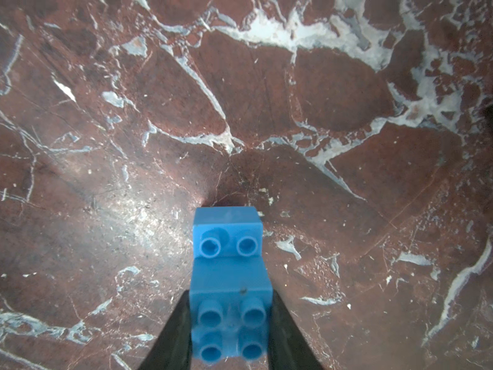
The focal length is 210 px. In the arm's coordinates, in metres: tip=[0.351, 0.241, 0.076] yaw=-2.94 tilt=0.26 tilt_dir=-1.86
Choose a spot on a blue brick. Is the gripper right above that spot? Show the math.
Blue brick: pixel (230, 297)
Going straight down, the gripper lands at: (230, 300)
Offset right in the image: about -0.002 m
Offset up in the image: about 0.014 m
Image right, in the arm's axes = (cos(yaw), sin(yaw)) = (cos(-2.94), sin(-2.94)) = (-0.980, -0.200)
Image up, in the arm's axes = (-sin(yaw), cos(yaw)) = (0.200, -0.980)
Move = offset right * image right + offset up * image up = -0.002 * (-0.980, -0.200) + 0.014 * (0.200, -0.980) = (0.005, -0.013) m
Target = tip + move = (0.351, 0.241) + (0.005, -0.013) = (0.356, 0.228) m
Length of the move = sqrt(0.005^2 + (-0.013)^2) = 0.014 m
Lined up (within 0.02 m)? 0.014 < 0.02, so yes
